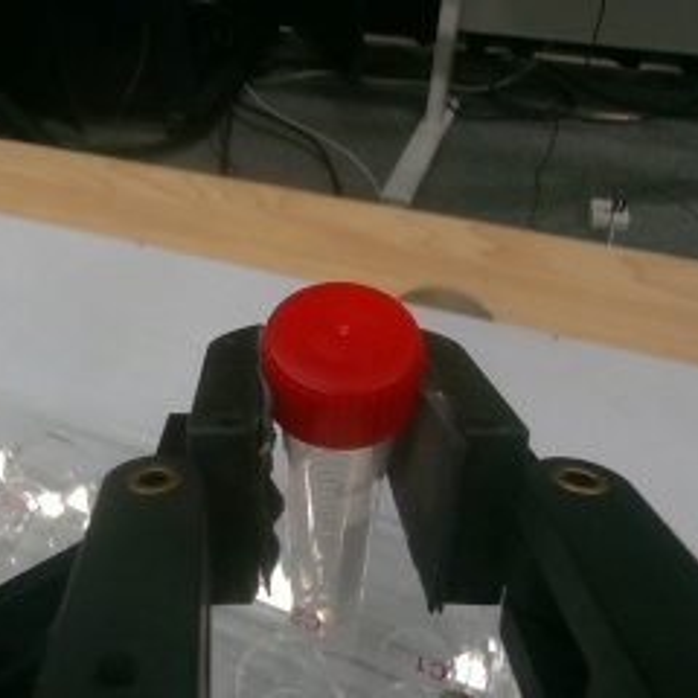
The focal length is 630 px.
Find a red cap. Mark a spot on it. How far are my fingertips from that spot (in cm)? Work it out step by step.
Where the fingertips would meet: pixel (316, 384), depth ≈ 11.2 cm
Red cap: pixel (341, 350), depth ≈ 6.7 cm
Forward = object depth − fingertip depth = 6.7 − 11.2 = -4.5 cm
Right of the fingertips ≈ -0.1 cm
Down from the fingertips ≈ -0.6 cm
Total distance = √(forward² + right² + down²) = √((-4.5)² + (-0.1)² + (-0.6)²) = 4.5 cm
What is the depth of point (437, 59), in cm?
145.8
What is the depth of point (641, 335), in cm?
29.0
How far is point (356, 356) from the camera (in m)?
0.066
